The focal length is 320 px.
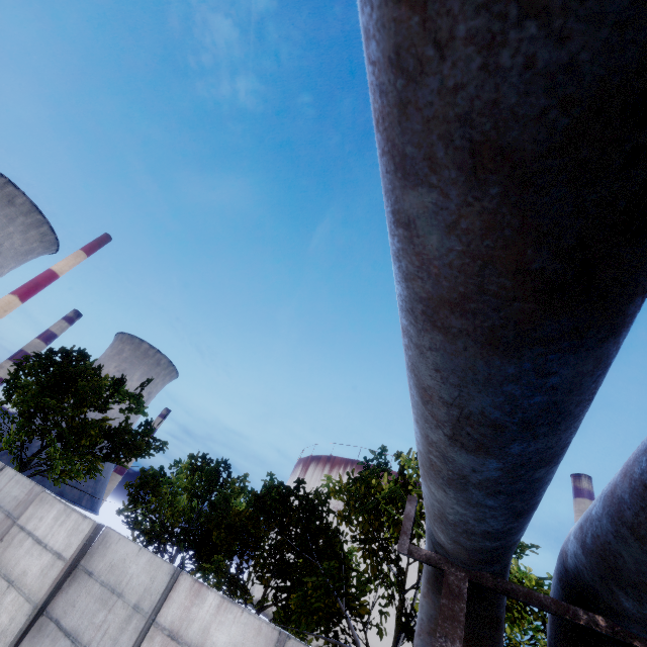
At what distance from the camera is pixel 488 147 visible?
463mm

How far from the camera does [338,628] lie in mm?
52750

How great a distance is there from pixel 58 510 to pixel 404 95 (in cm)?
1293

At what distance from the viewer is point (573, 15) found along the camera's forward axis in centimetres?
35

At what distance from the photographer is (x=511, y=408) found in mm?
839

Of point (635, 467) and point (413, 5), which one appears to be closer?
point (413, 5)

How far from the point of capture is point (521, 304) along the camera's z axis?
0.61 m

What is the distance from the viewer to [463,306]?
0.68 metres

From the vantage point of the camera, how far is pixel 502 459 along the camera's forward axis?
103 cm

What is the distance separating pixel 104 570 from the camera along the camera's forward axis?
7922 mm

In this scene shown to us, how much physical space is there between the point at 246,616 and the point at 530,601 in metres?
6.95

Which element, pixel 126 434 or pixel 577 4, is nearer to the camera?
pixel 577 4

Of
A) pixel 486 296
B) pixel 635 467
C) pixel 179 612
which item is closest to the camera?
pixel 486 296

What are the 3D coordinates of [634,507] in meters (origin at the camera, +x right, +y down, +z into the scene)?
(1.25, 0.74, 1.30)

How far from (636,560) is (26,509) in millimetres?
14082

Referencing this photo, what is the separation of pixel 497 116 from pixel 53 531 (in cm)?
1278

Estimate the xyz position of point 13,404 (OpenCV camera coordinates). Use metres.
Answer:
(-13.60, 3.57, 14.20)

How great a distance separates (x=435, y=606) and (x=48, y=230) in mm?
102503

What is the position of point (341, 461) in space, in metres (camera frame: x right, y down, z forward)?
(4.03, 31.46, 73.75)

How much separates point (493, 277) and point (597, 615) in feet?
7.97

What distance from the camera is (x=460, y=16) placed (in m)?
0.39

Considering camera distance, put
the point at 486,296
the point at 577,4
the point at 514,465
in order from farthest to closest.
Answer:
1. the point at 514,465
2. the point at 486,296
3. the point at 577,4
